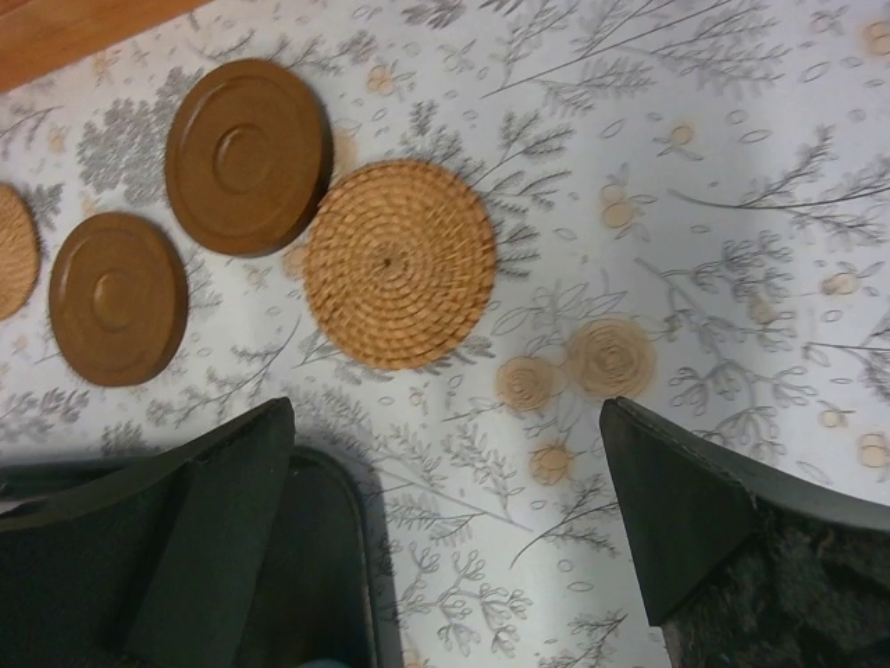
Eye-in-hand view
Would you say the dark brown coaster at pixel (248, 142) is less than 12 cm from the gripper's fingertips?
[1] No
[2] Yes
1
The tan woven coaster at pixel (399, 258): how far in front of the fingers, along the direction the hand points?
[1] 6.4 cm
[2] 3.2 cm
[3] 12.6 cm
3
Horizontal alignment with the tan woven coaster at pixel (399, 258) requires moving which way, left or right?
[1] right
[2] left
2
